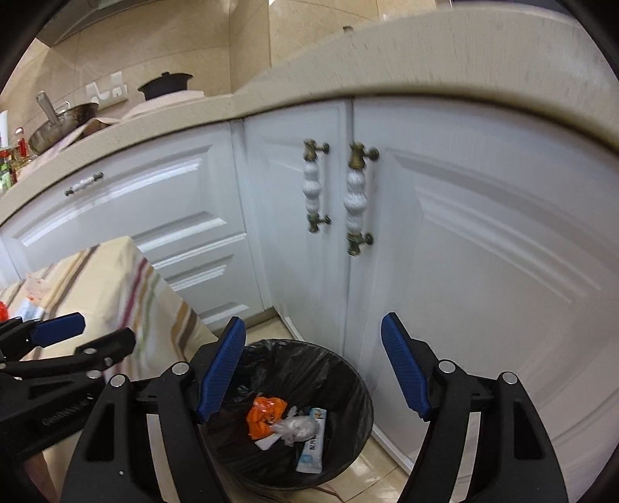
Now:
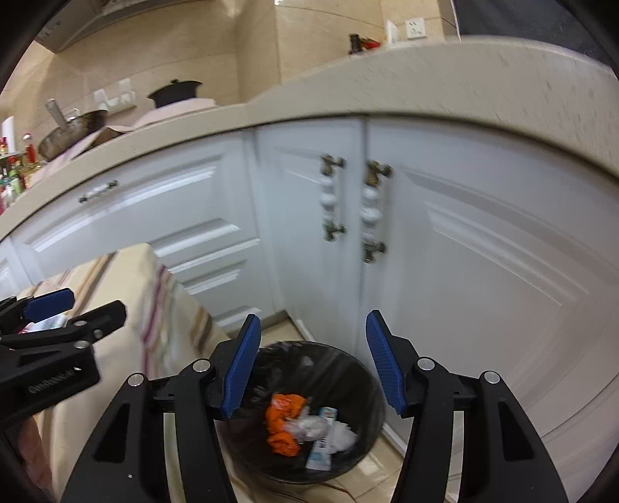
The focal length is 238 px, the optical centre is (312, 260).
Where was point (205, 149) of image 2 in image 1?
[191, 140]
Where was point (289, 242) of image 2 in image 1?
[276, 236]
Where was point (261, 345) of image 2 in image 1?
[246, 344]
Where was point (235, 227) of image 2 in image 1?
[221, 221]
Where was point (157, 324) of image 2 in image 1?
[133, 318]
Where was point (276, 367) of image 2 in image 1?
[260, 366]
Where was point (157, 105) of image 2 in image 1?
[147, 98]
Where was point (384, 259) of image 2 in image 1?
[372, 252]
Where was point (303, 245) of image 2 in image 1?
[289, 239]
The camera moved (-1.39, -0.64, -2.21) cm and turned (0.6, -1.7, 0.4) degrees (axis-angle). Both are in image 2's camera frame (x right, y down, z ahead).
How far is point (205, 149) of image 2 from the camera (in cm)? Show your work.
Match in image 1: (191, 140)
Lens distortion: too large to triangulate
Depth ≈ 49.6 cm
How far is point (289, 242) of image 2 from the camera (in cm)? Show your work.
Match in image 1: (276, 236)
Lens distortion: small
Without the rotation = (276, 236) rotated by (-0.6, 1.7, -0.4) degrees = (283, 239)
Disparity in x = 283 − 289 = -6 px, too small to triangulate
Depth ≈ 57.7 cm
